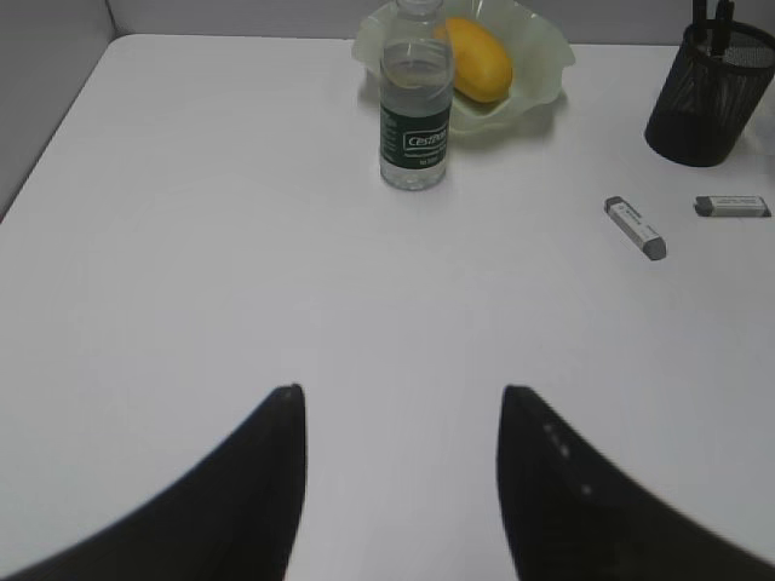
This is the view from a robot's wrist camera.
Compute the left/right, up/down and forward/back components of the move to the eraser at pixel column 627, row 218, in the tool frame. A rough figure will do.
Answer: right 19 cm, down 6 cm, forward 37 cm
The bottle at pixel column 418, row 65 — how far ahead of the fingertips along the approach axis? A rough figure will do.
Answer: around 37 cm
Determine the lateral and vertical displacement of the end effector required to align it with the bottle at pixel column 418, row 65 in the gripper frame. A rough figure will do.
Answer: right 2 cm, up 5 cm
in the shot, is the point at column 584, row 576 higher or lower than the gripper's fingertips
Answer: lower
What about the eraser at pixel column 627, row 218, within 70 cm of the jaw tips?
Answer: yes
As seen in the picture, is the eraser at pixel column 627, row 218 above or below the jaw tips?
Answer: above
